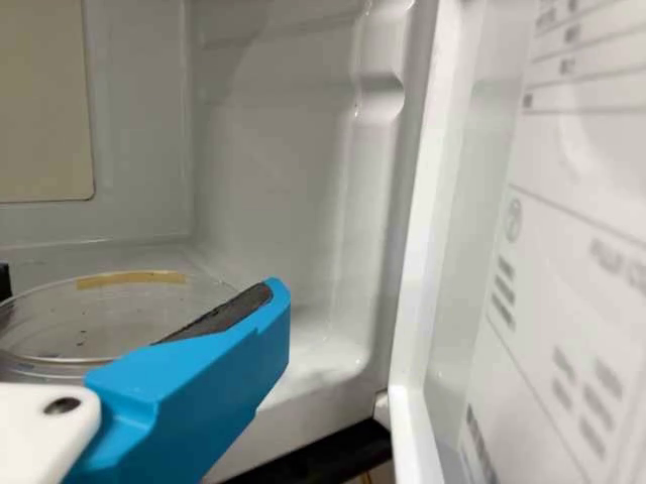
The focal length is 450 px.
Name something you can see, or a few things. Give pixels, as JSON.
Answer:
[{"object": "clear round petri dish", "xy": [100, 320]}]

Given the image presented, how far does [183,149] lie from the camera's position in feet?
1.278

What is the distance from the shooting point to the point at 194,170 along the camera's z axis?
0.393 metres
